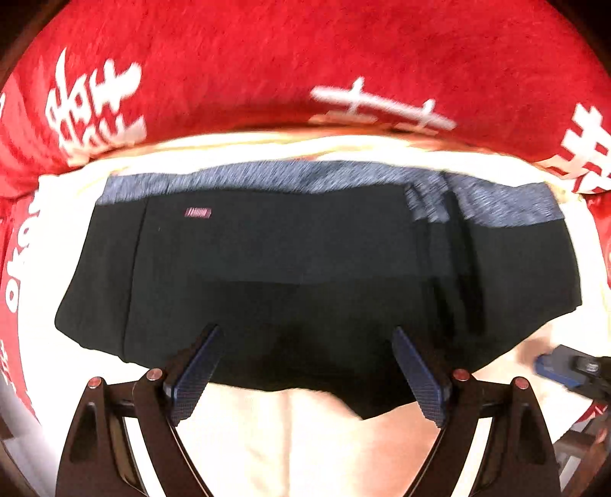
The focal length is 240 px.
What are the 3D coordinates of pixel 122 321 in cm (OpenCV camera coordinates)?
(-17.9, 6.1, 17.3)

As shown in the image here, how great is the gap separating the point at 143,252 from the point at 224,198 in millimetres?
100

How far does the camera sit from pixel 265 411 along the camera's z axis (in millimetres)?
156

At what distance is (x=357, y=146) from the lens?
21.1 centimetres

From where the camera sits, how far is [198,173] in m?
0.219

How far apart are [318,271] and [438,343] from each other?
11.7 cm

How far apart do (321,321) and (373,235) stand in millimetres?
84

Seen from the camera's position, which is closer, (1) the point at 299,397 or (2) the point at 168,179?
(1) the point at 299,397

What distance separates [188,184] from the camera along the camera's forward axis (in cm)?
21.9

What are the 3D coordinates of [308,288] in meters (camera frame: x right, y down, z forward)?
(0.001, 0.023, 0.184)

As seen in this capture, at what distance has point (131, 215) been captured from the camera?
211mm

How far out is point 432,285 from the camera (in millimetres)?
181

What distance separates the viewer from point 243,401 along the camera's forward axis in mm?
159

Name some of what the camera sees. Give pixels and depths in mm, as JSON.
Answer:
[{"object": "plush red blanket", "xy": [306, 57], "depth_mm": 136}, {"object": "cream sheet", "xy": [306, 440], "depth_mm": 147}]

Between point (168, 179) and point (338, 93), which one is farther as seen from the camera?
point (168, 179)

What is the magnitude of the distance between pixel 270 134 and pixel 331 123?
6.0 cm

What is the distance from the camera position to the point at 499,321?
0.162m
